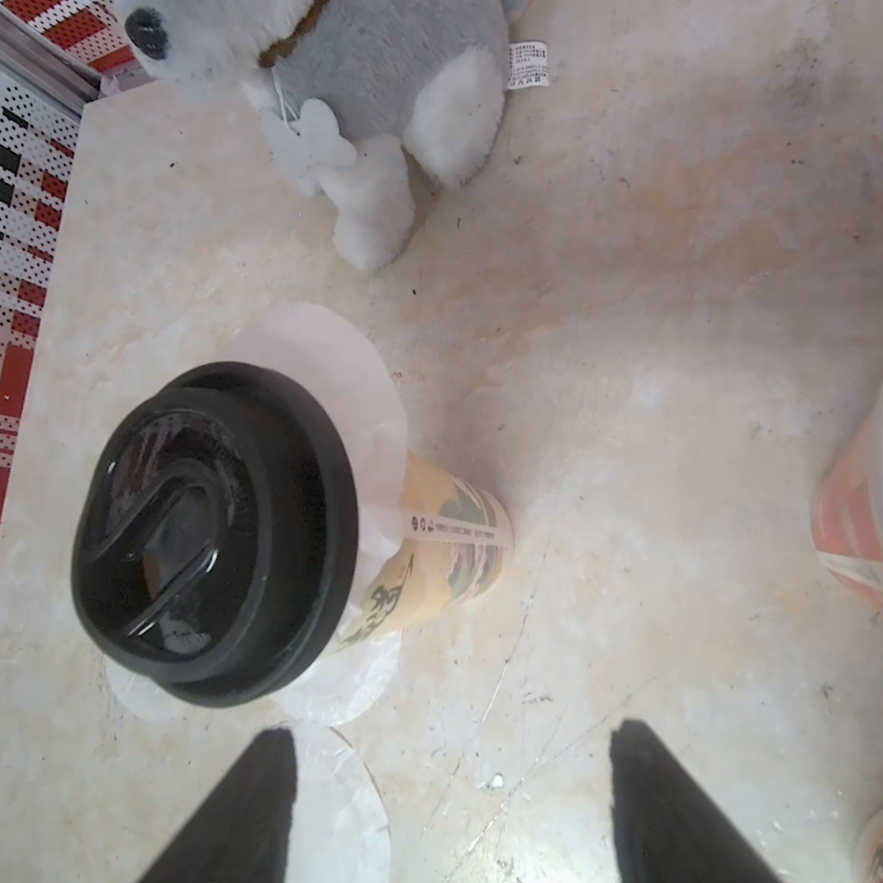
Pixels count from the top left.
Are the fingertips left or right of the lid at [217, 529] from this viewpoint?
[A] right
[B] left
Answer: A
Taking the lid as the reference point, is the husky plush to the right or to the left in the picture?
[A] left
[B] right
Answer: B
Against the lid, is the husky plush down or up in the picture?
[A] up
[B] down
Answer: A
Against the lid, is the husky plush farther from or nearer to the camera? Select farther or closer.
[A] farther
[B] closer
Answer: A
